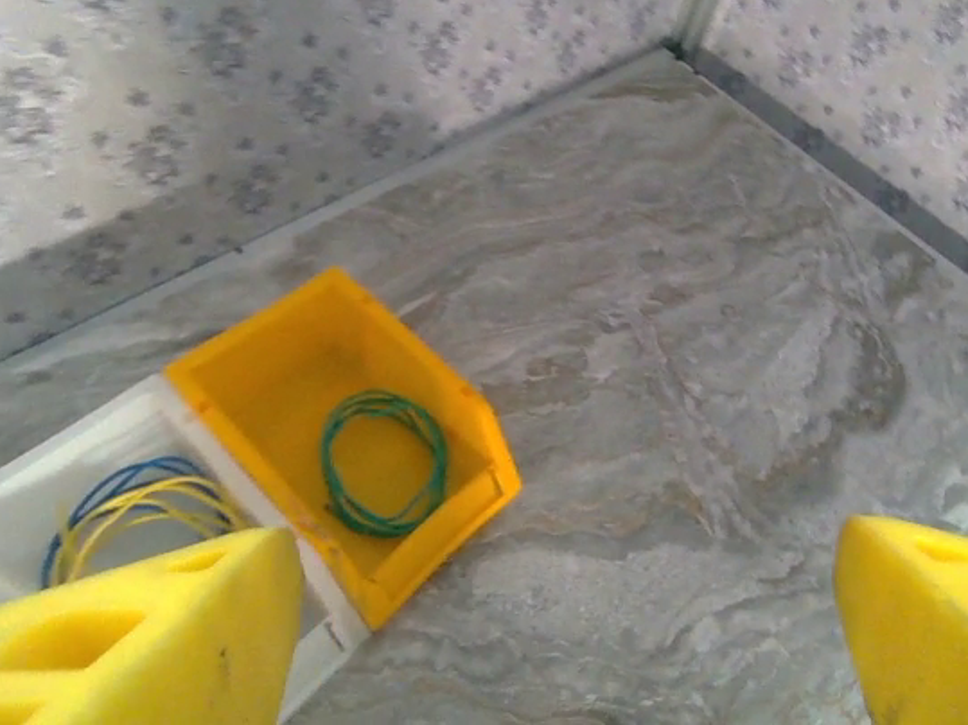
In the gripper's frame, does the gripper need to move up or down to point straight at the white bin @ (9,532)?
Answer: down
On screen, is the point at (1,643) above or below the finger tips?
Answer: Below
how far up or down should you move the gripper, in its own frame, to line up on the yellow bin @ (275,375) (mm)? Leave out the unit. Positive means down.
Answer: 170
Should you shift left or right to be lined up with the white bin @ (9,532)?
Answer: left
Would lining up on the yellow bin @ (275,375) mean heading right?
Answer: No
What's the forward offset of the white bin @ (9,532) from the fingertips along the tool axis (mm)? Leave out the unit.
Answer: 190
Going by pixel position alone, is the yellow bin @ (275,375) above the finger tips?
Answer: Yes
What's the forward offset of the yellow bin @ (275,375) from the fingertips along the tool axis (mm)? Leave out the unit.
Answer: 314
